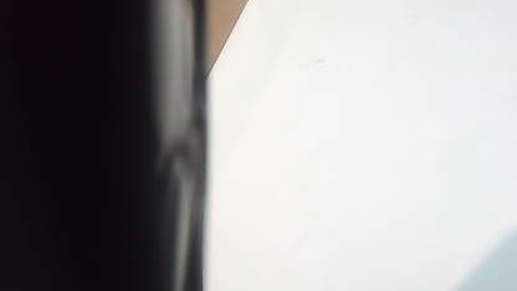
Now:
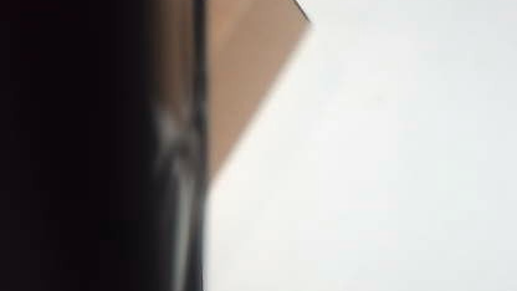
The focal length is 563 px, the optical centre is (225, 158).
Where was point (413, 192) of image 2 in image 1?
[354, 148]
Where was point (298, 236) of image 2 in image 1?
[246, 203]
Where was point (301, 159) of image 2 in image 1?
[245, 127]
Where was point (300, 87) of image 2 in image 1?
[240, 55]
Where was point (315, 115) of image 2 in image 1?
[256, 81]
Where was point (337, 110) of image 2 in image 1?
[277, 74]
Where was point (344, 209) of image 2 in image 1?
[289, 172]
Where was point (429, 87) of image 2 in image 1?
[364, 44]
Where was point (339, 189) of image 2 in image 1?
[283, 153]
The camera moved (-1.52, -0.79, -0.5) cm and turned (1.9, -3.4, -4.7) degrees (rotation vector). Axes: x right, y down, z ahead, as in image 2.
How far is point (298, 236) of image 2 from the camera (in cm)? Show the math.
Match in image 1: (246, 203)
Lens distortion: small
With the camera's turn undone = (246, 203) rotated by (-1.9, 3.4, 4.7) degrees = (275, 225)
Parallax in x = 275 - 298 = -23 px
Pixels from centre = 275 - 225 = 50 px
Depth = (focal length * move right - pixels from centre * move ahead) / parallax = (563 * (-1.52) - 50 * (-0.5)) / (-23) = (-855.76 - (-25)) / (-23) = -830.76 / (-23) = 36.1 cm
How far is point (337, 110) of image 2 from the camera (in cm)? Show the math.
Match in image 1: (277, 74)
Lens distortion: small
With the camera's turn undone = (277, 74) rotated by (-1.9, 3.4, 4.7) degrees = (317, 98)
Parallax in x = 317 - 337 = -20 px
Pixels from centre = 317 - 225 = 92 px
Depth = (focal length * move right - pixels from centre * move ahead) / parallax = (563 * (-1.52) - 92 * (-0.5)) / (-20) = (-855.76 - (-46)) / (-20) = -809.76 / (-20) = 40.5 cm
